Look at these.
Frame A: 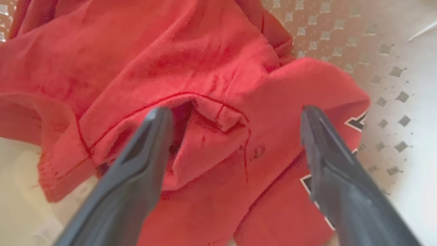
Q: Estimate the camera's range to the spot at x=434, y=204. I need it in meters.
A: 0.130 metres.
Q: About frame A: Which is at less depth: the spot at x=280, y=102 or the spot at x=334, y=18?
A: The spot at x=280, y=102.
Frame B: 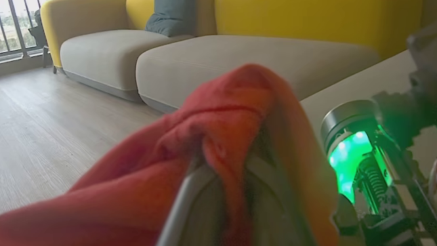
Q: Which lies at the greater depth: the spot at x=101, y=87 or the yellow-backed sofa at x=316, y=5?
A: The spot at x=101, y=87.
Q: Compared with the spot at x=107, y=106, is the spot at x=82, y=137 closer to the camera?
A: Yes.
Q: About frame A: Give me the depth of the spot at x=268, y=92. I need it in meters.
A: 0.123 metres.
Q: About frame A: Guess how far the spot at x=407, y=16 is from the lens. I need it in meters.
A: 0.132 metres.
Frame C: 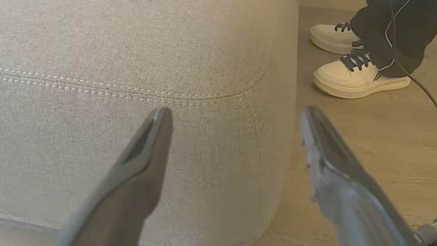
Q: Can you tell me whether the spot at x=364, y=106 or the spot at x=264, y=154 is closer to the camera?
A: The spot at x=264, y=154.
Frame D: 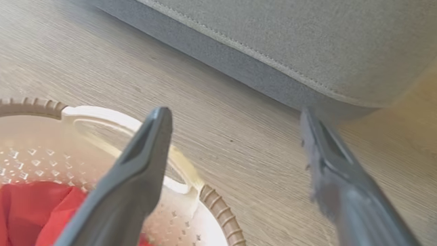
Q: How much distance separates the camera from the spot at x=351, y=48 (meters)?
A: 0.314 metres.
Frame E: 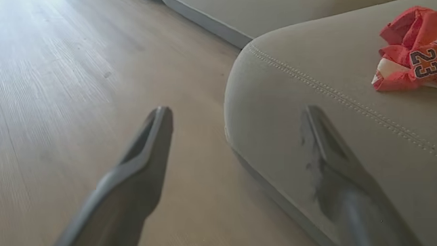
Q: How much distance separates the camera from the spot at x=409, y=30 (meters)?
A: 0.450 metres.
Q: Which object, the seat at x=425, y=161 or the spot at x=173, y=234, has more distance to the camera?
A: The spot at x=173, y=234.
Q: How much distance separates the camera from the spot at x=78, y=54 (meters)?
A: 1.271 metres.
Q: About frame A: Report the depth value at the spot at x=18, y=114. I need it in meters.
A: 0.178 metres.
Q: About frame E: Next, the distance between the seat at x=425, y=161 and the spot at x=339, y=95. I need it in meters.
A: 0.140 metres.
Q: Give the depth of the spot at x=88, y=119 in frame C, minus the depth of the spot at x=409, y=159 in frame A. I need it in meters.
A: 0.182 metres.
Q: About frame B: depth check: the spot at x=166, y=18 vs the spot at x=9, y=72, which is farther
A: The spot at x=9, y=72.
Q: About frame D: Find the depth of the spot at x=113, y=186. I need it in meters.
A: 0.079 metres.
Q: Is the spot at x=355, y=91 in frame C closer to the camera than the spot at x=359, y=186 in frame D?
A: No.
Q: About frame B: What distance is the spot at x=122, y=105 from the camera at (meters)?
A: 1.940 metres.
